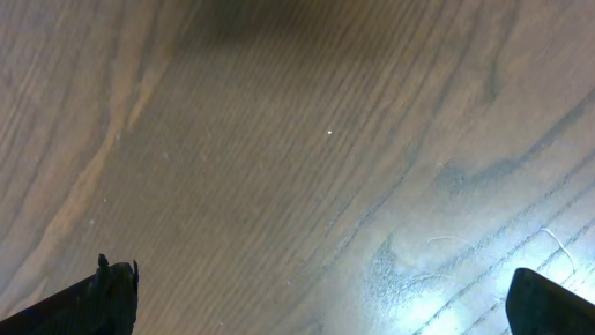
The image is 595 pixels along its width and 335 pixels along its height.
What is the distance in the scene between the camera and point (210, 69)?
24.3 centimetres

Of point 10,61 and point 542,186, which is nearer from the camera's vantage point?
point 542,186

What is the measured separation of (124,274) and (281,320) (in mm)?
183

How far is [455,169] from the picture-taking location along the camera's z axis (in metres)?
0.21

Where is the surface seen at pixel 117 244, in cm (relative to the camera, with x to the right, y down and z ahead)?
(-13.0, 5.6, 28.1)

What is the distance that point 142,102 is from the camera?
25.8cm

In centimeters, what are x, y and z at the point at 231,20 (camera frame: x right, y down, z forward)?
(-4.1, -9.2, 23.4)

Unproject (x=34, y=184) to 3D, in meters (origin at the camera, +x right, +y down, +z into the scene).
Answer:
(-0.196, 0.012, 0.291)

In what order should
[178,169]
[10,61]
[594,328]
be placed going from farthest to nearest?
[10,61] > [178,169] > [594,328]

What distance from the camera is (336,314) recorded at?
24.7 cm

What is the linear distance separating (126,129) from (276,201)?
0.12 meters

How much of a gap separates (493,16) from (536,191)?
0.332 feet

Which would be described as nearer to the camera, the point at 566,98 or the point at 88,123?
the point at 566,98

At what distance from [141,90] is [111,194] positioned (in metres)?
0.08

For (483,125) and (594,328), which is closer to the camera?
(594,328)

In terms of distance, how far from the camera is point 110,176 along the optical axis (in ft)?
0.90

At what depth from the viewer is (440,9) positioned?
0.668 feet

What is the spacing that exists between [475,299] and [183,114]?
0.719 ft

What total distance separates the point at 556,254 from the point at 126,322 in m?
0.22

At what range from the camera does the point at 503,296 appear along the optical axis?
21.9 centimetres

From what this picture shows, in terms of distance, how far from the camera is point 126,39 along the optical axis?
25.4 cm

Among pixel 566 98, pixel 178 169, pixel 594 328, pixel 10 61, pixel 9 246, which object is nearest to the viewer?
pixel 594 328

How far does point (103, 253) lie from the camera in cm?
28.5
